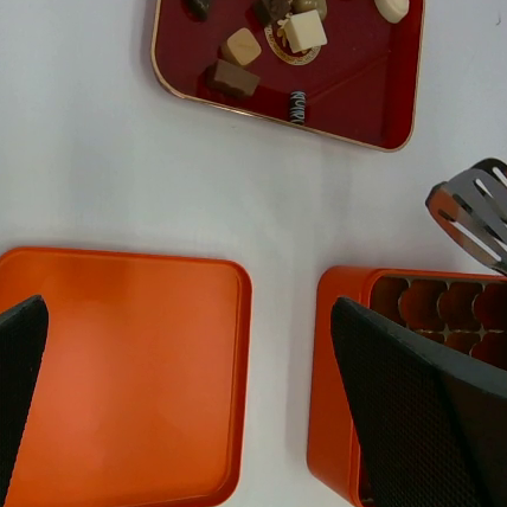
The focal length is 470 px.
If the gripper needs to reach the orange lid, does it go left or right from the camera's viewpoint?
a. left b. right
a. left

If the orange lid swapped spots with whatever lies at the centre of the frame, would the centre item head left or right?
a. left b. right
a. left

